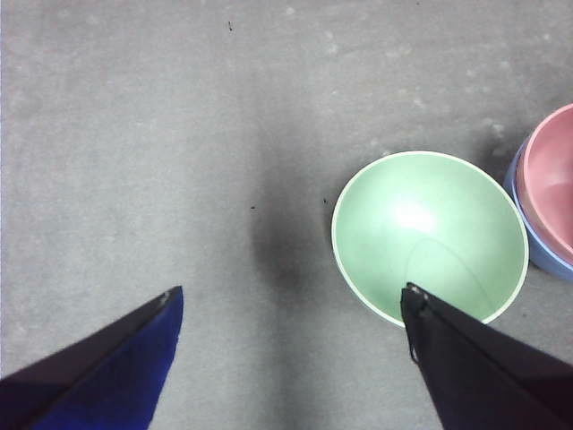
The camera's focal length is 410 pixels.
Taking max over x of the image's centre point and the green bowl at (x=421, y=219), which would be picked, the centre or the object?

the object

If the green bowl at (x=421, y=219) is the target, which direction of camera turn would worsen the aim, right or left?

left

